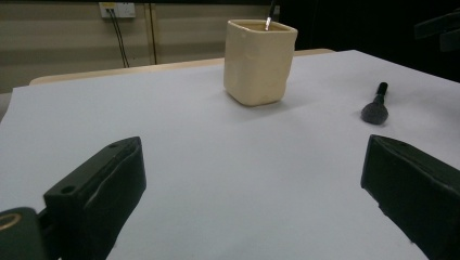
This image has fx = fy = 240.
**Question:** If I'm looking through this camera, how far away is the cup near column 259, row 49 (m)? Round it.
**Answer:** about 0.30m

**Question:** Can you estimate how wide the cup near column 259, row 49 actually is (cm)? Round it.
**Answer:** about 9cm

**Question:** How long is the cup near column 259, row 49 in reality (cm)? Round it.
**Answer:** about 13cm

